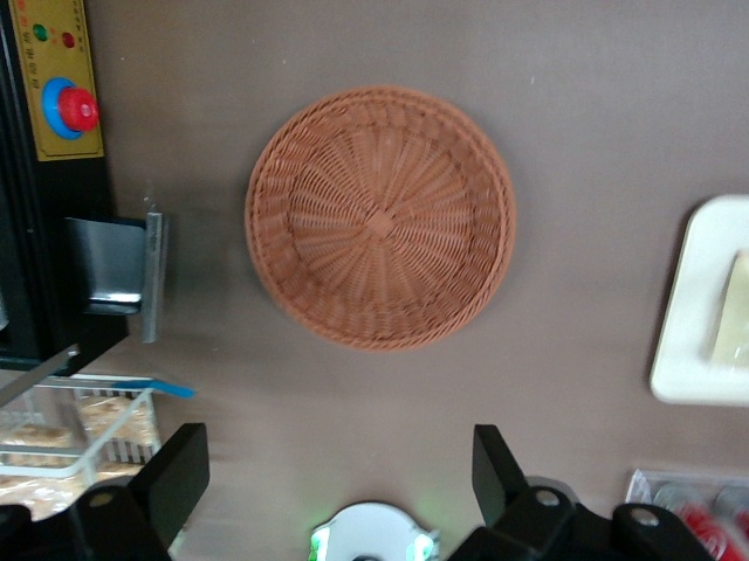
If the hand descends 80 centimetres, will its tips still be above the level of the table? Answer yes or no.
no
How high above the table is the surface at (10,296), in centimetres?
Its height is 15.5 centimetres.
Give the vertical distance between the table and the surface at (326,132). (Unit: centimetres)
It's 2.7 centimetres up.
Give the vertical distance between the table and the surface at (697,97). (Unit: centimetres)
Its height is 0.0 centimetres.
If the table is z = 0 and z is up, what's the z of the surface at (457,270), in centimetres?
Its height is 1.8 centimetres.
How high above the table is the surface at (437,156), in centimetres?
It's 1.7 centimetres up.
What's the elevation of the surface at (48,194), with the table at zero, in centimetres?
Its height is 11.2 centimetres.
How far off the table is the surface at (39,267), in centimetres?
It's 13.8 centimetres up.
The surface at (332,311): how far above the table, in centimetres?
Its height is 3.3 centimetres.
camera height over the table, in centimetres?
It's 54.0 centimetres up.
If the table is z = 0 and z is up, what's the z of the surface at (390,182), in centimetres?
Its height is 1.6 centimetres.
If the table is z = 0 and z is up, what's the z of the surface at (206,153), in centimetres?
Its height is 0.0 centimetres.
